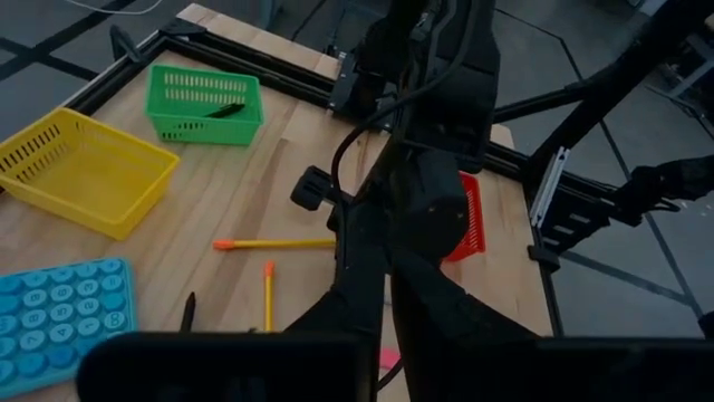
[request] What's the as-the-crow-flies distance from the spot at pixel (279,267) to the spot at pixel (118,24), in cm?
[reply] 226.6
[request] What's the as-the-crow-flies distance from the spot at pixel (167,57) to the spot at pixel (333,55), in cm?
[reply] 181.9
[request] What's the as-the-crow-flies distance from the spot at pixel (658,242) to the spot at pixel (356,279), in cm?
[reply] 312.9
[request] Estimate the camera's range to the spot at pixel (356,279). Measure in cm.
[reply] 8.1
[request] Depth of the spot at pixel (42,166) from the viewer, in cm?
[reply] 41.5
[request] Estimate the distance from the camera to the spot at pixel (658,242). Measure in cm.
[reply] 243.7
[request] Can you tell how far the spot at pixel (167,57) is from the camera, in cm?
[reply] 62.3
